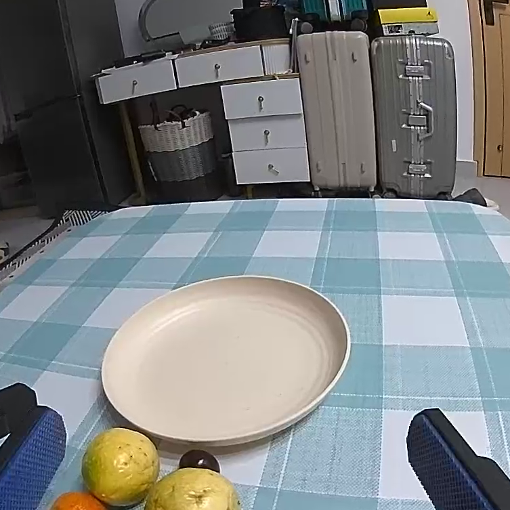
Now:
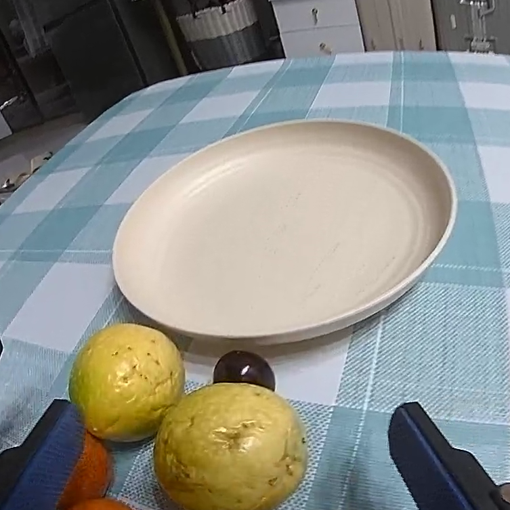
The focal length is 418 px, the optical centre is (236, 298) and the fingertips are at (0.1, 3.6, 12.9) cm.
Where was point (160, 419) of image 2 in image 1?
[146, 491]
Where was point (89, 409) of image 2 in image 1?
[100, 482]
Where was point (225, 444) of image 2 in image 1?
[193, 500]
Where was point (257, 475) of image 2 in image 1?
out of view
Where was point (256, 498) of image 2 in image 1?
out of view
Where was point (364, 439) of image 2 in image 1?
[278, 507]
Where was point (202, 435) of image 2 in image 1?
[180, 495]
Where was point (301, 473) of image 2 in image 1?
out of view
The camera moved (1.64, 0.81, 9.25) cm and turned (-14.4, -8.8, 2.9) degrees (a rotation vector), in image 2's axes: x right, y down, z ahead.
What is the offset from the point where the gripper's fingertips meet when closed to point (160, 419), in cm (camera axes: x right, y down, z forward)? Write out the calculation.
In image 1: (146, 491)
Lens distortion: too large to triangulate
Estimated depth: about 15.2 cm
Right of the camera: about -2.9 cm
Down from the camera: about 4.6 cm
Offset = (right, down, depth) - fingertips = (-2.9, 4.6, 15.2) - (0.1, 3.6, 12.9) = (-3.0, 1.0, 2.3) cm
Is that point where the fingertips would close? no
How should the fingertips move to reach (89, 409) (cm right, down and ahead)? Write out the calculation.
In image 1: (100, 482)
Lens distortion: too large to triangulate
Estimated depth: about 14.4 cm
Right of the camera: about -5.4 cm
Down from the camera: about 4.1 cm
Offset = (right, down, depth) - fingertips = (-5.4, 4.1, 14.4) - (0.1, 3.6, 12.9) = (-5.5, 0.5, 1.5) cm
Is that point where the fingertips would close? no
